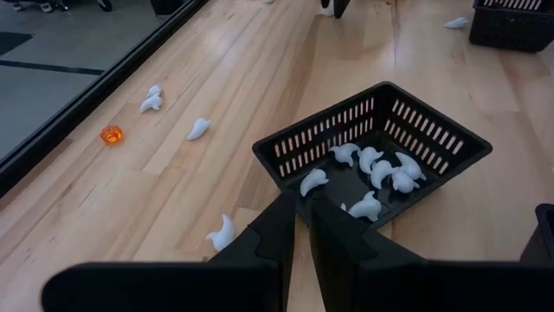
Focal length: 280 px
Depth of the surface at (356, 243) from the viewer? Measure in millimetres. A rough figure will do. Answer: 65 mm
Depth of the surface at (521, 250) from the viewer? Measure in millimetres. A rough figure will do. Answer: 212 mm
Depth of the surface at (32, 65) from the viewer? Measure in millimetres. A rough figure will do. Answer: 2375 mm
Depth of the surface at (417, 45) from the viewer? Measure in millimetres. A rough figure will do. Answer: 416 mm
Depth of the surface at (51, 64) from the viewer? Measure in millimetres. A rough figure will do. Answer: 2358 mm
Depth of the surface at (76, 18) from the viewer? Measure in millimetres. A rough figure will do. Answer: 3018 mm
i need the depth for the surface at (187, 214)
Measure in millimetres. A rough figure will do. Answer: 260 mm
